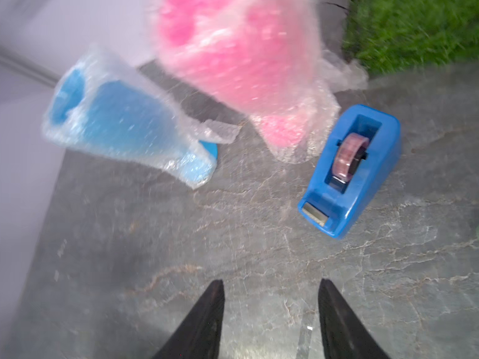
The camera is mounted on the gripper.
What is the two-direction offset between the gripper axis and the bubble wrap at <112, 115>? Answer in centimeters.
Left 14.4 centimeters, up 4.9 centimeters.
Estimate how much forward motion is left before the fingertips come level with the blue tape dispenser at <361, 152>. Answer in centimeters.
Around 10.8 centimeters.
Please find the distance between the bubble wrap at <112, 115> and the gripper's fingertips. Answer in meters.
Around 0.198 meters.
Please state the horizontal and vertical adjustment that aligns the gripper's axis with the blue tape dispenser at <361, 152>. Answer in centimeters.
Right 7.9 centimeters, up 2.4 centimeters.
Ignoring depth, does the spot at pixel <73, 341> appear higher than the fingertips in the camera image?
No.
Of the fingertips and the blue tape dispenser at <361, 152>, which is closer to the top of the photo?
The blue tape dispenser at <361, 152>.
